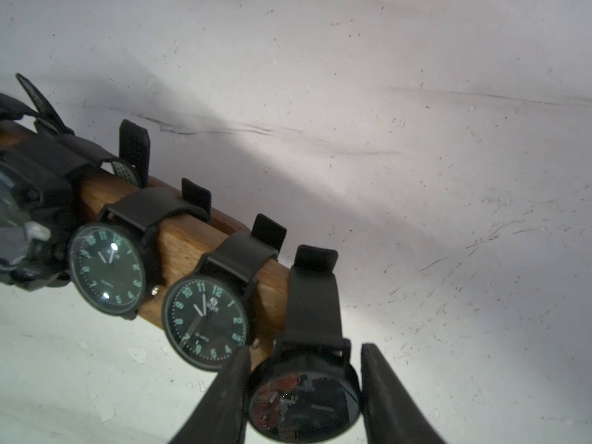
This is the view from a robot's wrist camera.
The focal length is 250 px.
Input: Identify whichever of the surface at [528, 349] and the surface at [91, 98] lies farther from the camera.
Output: surface at [91, 98]
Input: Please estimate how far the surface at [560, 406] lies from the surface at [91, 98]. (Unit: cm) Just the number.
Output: 42.2
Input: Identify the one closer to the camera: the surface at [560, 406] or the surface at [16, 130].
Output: surface at [16, 130]
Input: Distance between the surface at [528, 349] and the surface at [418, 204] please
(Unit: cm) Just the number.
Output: 12.2
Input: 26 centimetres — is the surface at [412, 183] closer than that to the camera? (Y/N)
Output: Y
